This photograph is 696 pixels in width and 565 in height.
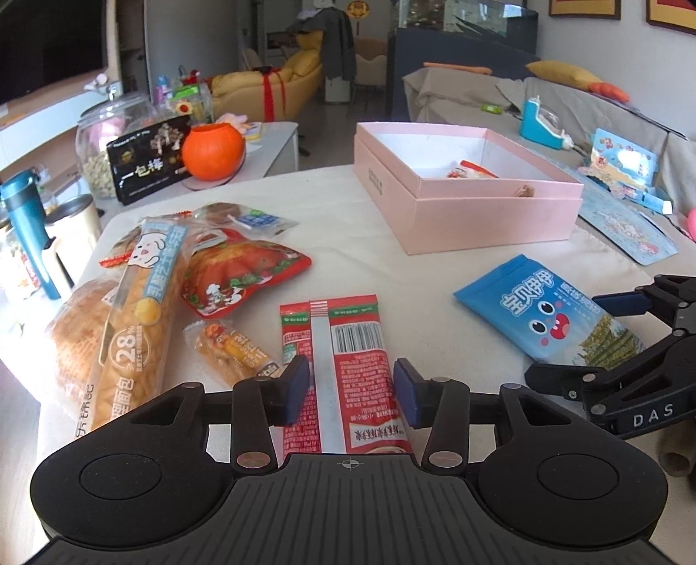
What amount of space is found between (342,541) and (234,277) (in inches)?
7.75

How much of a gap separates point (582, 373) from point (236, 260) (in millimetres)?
228

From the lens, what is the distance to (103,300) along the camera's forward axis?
0.560 feet

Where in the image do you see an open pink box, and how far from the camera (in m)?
(491, 217), 0.253 m

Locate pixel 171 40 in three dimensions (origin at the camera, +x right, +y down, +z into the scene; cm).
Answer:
(-184.9, -257.0, 227.2)

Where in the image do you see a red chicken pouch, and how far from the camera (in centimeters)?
[244,273], 21.9 centimeters

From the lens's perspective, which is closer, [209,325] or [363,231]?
[209,325]

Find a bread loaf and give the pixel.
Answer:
(80, 330)

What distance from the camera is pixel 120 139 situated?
55.6 centimetres

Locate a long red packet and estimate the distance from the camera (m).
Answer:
(348,347), 0.174 m

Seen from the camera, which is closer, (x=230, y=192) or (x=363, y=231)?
(x=363, y=231)

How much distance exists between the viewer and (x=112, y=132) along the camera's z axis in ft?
1.925

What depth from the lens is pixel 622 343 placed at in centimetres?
16.3

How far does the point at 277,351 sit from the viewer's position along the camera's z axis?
0.615 ft

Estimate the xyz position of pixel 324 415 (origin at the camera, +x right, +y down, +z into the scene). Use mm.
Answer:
(-11, 60, 145)

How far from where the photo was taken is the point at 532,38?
56.06 inches

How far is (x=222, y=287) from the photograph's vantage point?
20.6 cm

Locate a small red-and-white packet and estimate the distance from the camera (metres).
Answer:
(471, 170), 0.385 metres

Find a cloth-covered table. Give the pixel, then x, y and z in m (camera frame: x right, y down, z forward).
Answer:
[348,208], at (-0.001, -0.079, 0.324)

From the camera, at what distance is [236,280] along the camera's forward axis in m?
0.213

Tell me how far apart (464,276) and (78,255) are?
47.9 cm

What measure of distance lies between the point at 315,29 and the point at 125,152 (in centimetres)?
152.5

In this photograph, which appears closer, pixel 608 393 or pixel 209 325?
pixel 608 393
